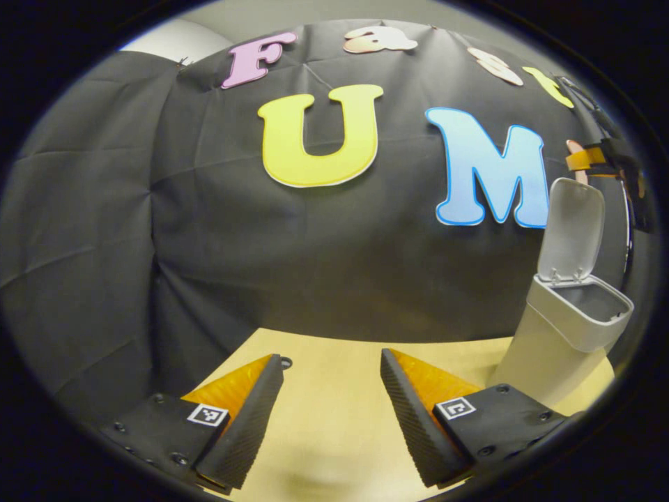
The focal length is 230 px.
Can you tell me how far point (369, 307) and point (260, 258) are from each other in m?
0.33

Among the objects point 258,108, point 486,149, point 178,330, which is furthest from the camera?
point 178,330

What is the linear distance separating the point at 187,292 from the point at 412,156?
33.82 inches

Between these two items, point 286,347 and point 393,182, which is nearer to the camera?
point 393,182

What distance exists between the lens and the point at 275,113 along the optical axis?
513 mm

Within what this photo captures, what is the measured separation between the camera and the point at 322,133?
1.666ft

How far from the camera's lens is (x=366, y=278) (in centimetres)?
54.8

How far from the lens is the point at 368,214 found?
1.660 feet

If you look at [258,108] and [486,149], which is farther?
[258,108]

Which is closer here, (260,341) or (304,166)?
(304,166)

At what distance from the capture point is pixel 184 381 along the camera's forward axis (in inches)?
28.57

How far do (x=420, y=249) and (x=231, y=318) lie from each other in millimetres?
645

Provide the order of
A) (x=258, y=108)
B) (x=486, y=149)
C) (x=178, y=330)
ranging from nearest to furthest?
(x=486, y=149) → (x=258, y=108) → (x=178, y=330)

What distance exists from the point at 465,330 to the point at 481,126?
2.023ft

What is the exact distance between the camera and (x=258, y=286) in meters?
0.62

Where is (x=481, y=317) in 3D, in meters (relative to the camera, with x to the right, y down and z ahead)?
(0.396, 0.196, 0.476)

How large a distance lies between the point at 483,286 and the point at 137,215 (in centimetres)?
113.4

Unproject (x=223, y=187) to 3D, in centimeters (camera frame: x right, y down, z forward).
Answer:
(-32.2, -21.5, 57.0)

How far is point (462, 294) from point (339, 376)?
37.7cm

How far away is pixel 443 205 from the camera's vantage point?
0.45 m

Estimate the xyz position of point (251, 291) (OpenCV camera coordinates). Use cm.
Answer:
(-25.0, 14.0, 63.3)

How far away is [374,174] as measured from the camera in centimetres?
48.6

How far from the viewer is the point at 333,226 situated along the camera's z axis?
530mm
